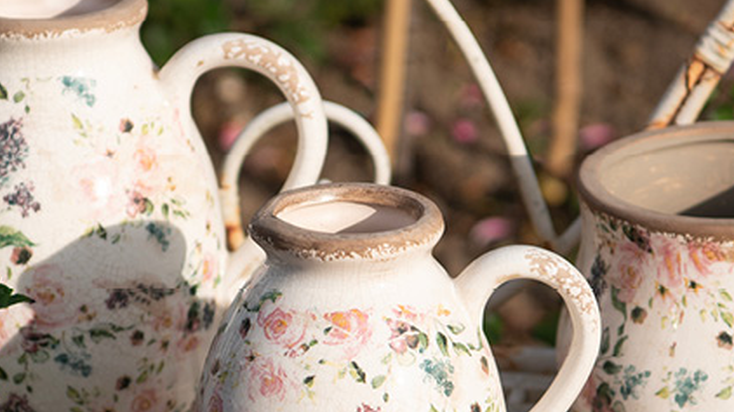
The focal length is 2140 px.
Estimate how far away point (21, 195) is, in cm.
88.0
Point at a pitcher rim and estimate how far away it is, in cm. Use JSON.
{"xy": [39, 26], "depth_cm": 87.7}
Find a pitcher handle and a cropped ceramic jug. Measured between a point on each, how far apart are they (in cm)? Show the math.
Pitcher handle: pixel (289, 89), depth ≈ 91.6 cm
Cropped ceramic jug: pixel (77, 212), depth ≈ 88.2 cm
Offset in the image plane ≈ 10.4 cm
Depth offset = 91.6 - 88.2 = 3.4 cm
Distance = sqrt(offset in the image plane^2 + depth offset^2) = sqrt(10.4^2 + 3.4^2) = 10.9 cm
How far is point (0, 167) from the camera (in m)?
0.88
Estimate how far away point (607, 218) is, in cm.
89.7
